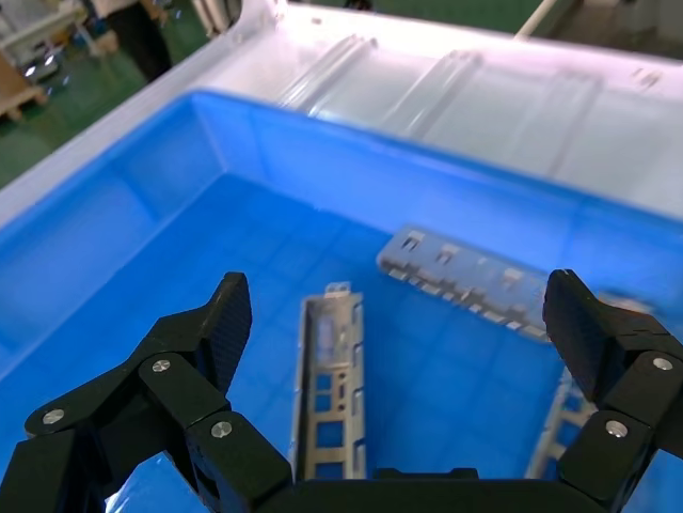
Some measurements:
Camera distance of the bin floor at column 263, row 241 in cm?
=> ~34.2 cm.
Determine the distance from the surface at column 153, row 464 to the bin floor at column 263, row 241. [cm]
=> ~15.9 cm.
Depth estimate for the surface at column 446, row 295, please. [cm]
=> ~27.9 cm.
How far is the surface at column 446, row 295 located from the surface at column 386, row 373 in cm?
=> ~6.1 cm.
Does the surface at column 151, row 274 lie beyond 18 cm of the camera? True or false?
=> True.
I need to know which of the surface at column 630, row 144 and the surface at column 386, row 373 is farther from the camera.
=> The surface at column 630, row 144.
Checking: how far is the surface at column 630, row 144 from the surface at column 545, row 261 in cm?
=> ~16.7 cm.
